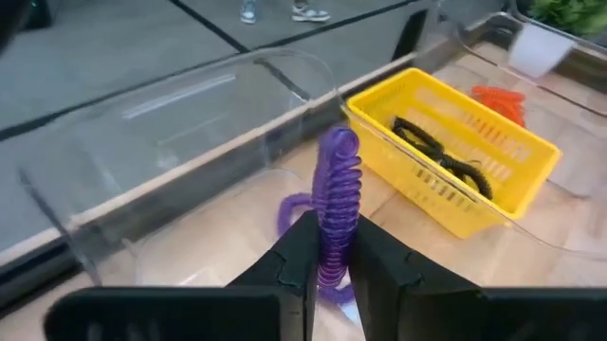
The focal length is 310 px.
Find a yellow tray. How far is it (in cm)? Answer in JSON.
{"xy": [484, 140], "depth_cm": 29.3}
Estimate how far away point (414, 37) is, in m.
0.477
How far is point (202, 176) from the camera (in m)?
0.242
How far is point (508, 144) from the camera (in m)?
0.279
